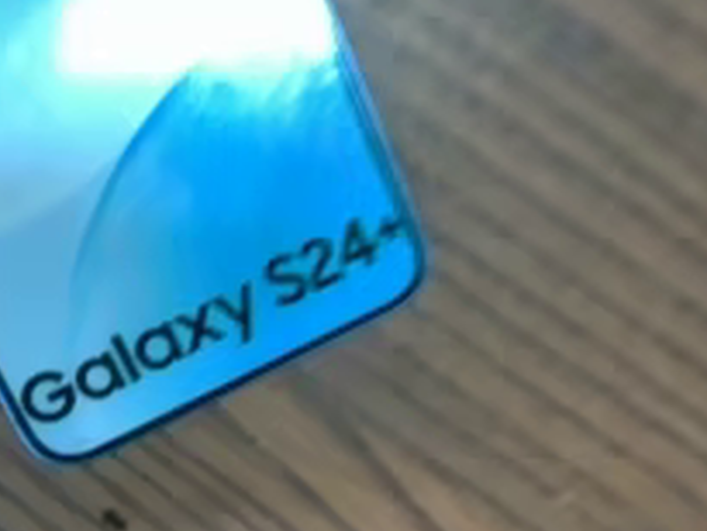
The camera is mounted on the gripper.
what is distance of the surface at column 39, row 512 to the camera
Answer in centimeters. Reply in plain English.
In camera coordinates, the surface at column 39, row 512 has a depth of 19.7 centimeters.
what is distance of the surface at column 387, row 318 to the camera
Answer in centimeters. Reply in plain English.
In camera coordinates, the surface at column 387, row 318 has a depth of 20.8 centimeters.
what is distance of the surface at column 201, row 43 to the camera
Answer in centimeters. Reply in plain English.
In camera coordinates, the surface at column 201, row 43 has a depth of 17.5 centimeters.
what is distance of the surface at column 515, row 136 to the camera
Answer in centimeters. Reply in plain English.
In camera coordinates, the surface at column 515, row 136 has a depth of 20.7 centimeters.
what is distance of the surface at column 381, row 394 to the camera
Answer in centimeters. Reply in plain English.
In camera coordinates, the surface at column 381, row 394 has a depth of 21.1 centimeters.
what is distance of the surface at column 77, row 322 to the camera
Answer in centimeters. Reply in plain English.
In camera coordinates, the surface at column 77, row 322 has a depth of 18.1 centimeters.
